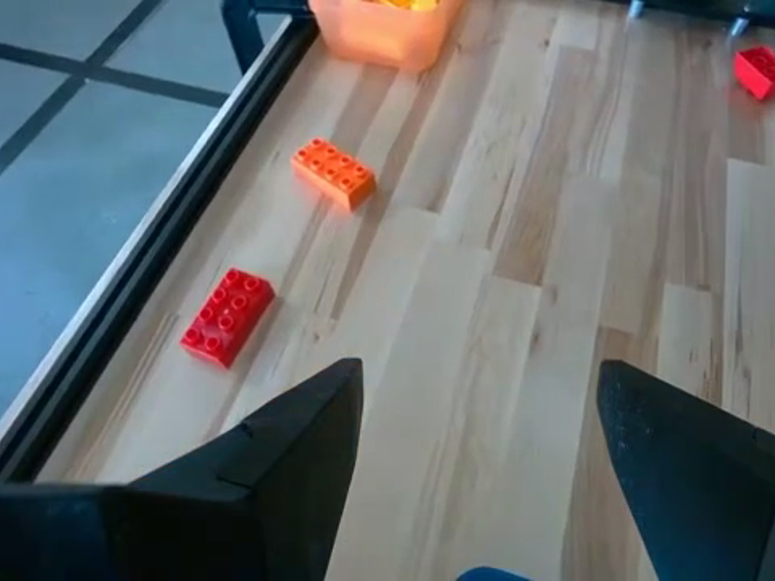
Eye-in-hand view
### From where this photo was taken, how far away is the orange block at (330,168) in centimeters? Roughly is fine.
41 centimetres.

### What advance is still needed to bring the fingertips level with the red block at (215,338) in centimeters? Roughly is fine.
21 centimetres.

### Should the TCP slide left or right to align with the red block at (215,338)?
Left.

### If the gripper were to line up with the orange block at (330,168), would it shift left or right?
Left.

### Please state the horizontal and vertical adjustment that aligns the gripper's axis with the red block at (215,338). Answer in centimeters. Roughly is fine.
16 centimetres left; 9 centimetres down.

